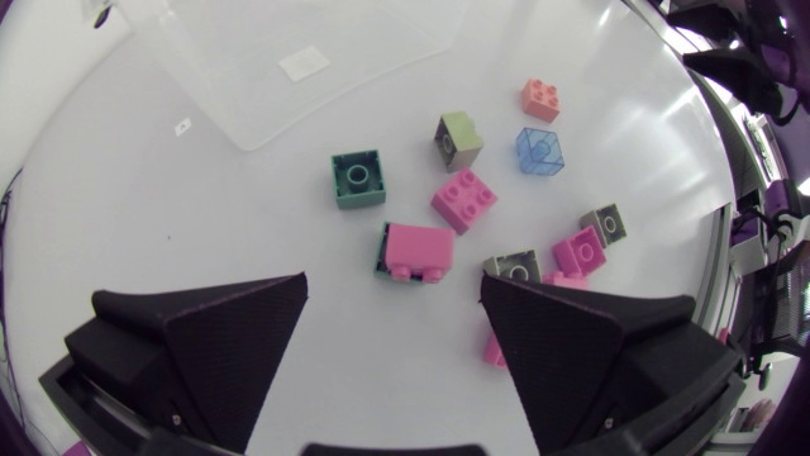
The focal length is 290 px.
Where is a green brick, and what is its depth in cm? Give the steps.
Location: (356, 166)
Endpoints: (334, 183), (381, 176)
Size in pixels = sqrt((381 - 334)^2 + (183 - 176)^2) = 48 px
Real size: about 3.1 cm
Depth = focal length * real size / size in pixels = 290 * 3.1 / 48 = 18.7 cm
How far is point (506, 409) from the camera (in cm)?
15.0
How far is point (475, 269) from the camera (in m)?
0.185
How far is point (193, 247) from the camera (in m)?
0.175
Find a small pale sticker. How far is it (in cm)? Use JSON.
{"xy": [308, 61], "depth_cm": 24.1}
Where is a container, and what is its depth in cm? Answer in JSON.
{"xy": [262, 57], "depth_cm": 24.3}
